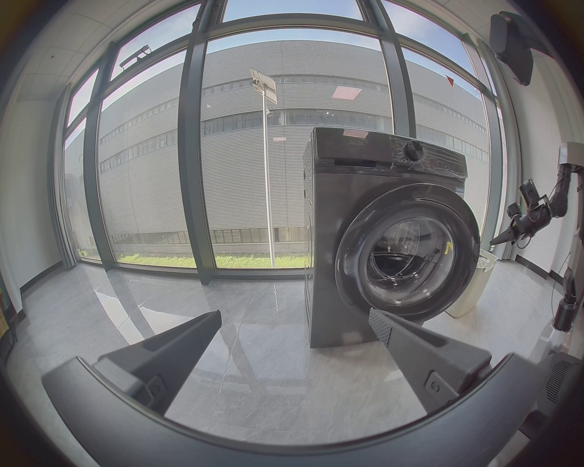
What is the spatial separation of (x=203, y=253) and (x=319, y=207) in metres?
0.98

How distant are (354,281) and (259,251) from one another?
834 millimetres

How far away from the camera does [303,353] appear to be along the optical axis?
58.2 centimetres

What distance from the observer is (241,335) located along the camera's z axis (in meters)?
0.67

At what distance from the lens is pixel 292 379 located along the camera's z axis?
1.547 feet

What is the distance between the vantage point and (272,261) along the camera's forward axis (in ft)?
3.85

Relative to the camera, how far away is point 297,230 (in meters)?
1.10

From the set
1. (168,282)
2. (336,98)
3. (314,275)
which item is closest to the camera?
(314,275)

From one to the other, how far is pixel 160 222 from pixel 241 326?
106.5cm

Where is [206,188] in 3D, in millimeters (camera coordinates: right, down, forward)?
(-602, -316, 1022)

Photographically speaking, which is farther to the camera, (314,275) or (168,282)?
(168,282)

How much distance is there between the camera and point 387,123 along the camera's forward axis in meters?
0.86

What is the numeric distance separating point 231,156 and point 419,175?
1.03 meters

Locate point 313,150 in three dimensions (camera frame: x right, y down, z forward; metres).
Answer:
(0.054, -0.210, 0.371)

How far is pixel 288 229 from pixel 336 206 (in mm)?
712

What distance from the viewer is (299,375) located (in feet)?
1.59

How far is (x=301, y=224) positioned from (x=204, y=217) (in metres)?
0.71

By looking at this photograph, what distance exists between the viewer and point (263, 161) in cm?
96.8

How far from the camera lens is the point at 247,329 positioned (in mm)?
718

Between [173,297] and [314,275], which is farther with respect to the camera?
[173,297]

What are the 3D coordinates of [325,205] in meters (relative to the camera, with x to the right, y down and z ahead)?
(0.088, -0.072, 0.407)

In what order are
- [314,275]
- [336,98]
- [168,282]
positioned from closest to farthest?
1. [314,275]
2. [336,98]
3. [168,282]

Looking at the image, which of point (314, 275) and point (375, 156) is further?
point (314, 275)
